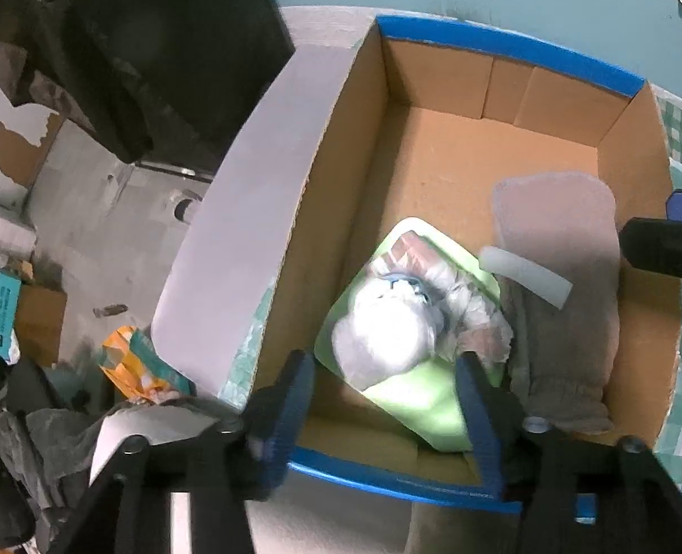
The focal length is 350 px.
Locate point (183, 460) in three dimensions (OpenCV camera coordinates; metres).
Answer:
(-0.041, 0.045, 0.071)

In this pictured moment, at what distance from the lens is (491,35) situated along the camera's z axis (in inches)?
7.34

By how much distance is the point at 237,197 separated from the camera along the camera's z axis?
31.4 centimetres

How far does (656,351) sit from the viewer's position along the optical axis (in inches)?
5.30

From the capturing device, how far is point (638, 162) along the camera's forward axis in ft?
0.574

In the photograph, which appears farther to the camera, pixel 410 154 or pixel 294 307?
pixel 410 154

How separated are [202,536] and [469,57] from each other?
303mm

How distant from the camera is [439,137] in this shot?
0.947ft

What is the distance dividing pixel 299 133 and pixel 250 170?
60 mm

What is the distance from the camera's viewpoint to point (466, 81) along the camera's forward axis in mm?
244

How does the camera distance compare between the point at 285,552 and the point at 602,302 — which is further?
the point at 285,552

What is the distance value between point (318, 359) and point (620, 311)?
22.5cm

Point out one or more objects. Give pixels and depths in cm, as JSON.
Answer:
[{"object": "grey-brown mitt", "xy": [558, 227], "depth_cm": 21.6}, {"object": "grey sock", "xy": [564, 368], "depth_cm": 17.7}]

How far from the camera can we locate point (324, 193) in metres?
0.210

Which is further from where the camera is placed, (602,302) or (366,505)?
(366,505)

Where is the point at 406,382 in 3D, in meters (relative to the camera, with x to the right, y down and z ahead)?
(0.048, 0.079, 0.247)

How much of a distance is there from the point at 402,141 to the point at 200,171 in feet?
2.964

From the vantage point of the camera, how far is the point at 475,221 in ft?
0.873
